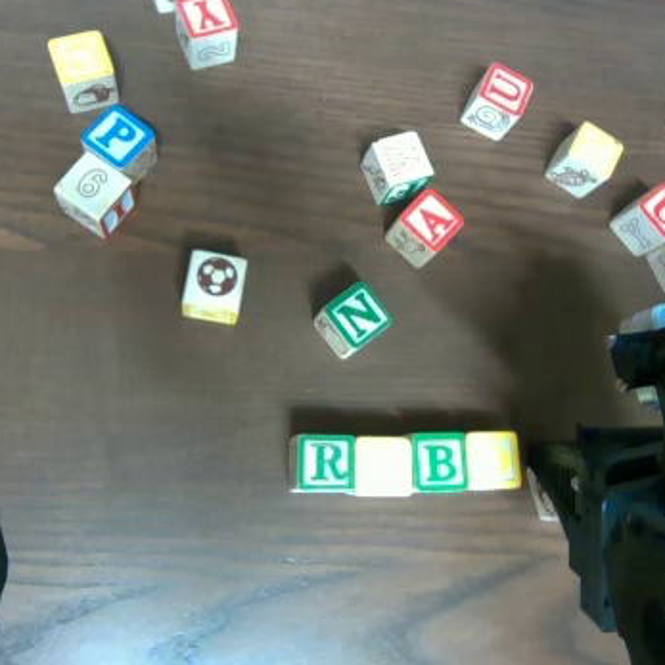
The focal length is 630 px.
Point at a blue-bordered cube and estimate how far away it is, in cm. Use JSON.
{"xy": [117, 138], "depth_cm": 34.0}
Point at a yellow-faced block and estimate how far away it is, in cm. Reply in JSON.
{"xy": [493, 453], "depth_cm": 33.1}
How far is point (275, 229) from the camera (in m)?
0.37
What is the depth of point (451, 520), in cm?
35.0
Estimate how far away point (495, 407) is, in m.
0.37
